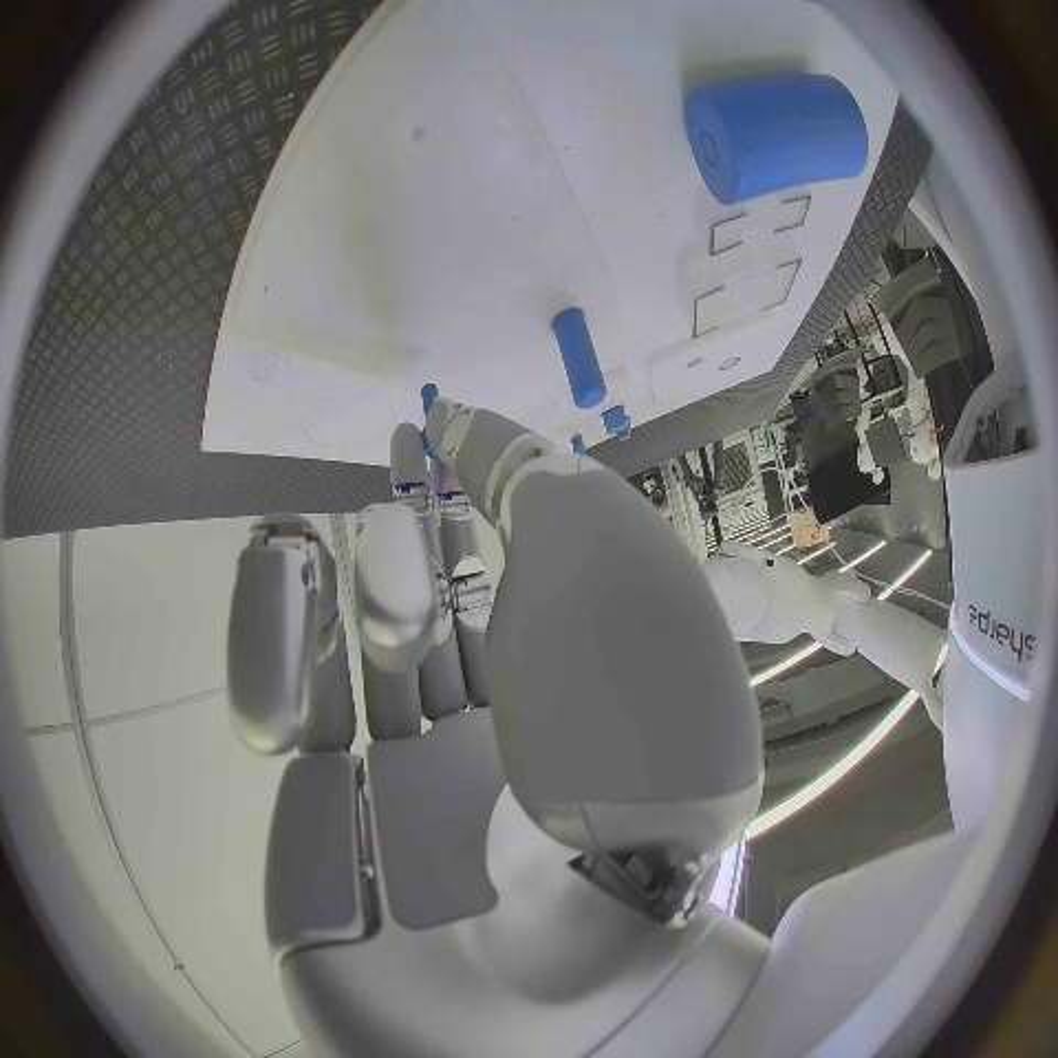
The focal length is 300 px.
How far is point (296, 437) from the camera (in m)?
0.162
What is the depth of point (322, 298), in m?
0.086
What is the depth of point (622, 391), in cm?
23.9
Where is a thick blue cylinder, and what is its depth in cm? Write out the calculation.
Pixel: (574, 342)
Endpoints: (566, 312), (593, 407)
Size in the image = sqrt((593 - 566)^2 + (407 - 312)^2) = 99 px
Real size: about 4.2 cm
Distance = focal length * real size / size in the image = 300 * 4.2 / 99 = 12.7 cm
